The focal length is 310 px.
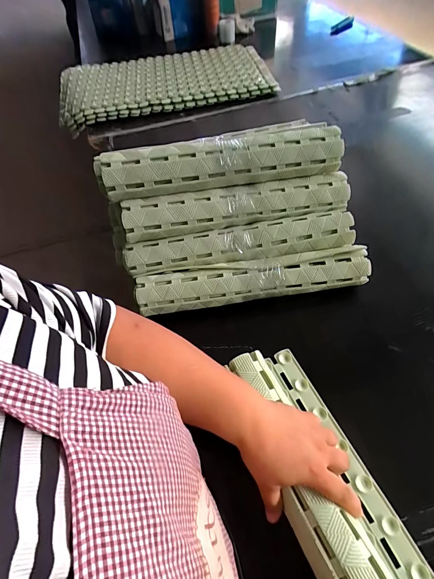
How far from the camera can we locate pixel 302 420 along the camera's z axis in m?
0.361

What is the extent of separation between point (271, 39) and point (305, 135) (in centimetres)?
128.2

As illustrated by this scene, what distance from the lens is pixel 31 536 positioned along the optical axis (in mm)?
135

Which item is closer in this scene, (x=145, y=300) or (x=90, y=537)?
(x=90, y=537)

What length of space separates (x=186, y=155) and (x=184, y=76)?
731mm

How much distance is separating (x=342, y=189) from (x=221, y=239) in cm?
23.4

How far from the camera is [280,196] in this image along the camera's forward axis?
538 millimetres

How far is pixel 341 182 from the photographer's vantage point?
1.809ft

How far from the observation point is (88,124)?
0.998 metres

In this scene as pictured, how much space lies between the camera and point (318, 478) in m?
0.333

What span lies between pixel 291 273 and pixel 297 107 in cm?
72.9

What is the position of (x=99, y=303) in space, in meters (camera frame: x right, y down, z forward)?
(-0.131, 0.015, 0.348)

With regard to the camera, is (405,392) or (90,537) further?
(405,392)

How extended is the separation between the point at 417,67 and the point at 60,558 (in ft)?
4.516

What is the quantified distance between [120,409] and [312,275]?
1.328 feet

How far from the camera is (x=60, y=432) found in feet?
0.562

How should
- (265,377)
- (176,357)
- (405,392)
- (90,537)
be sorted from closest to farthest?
(90,537) < (176,357) < (265,377) < (405,392)

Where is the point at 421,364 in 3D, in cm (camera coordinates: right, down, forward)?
(33.1, 12.2, 50.5)

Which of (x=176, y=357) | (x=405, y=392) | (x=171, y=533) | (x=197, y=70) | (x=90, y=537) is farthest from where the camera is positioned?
(x=197, y=70)

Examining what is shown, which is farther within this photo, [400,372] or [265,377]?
[400,372]

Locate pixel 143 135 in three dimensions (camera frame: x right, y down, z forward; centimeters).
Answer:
(-22.4, -47.1, 95.3)

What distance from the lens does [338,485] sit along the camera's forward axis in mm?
340

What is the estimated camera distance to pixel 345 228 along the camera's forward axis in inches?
21.16
